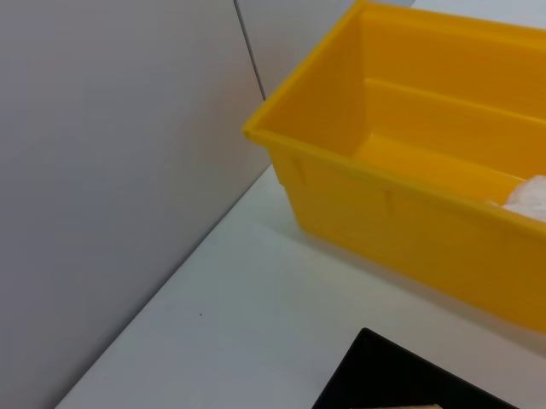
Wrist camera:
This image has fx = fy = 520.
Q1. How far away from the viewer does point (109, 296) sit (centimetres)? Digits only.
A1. 37.1

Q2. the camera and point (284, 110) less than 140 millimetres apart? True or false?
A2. False.

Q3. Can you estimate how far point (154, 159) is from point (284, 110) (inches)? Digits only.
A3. 3.7

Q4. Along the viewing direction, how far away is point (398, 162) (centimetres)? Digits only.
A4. 43.4

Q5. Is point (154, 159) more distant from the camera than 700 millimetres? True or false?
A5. False.

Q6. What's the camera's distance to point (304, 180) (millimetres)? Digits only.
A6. 335

